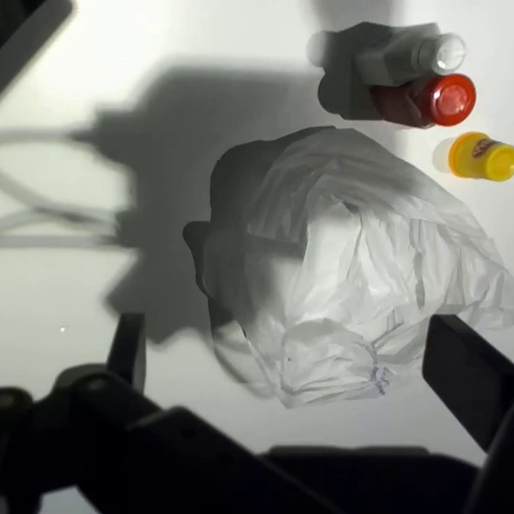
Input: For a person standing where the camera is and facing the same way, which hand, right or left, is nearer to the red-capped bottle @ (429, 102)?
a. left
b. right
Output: b
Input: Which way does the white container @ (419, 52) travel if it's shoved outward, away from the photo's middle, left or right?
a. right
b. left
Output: a
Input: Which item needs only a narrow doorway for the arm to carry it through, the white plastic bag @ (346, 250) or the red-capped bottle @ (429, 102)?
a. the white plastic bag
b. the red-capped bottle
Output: b
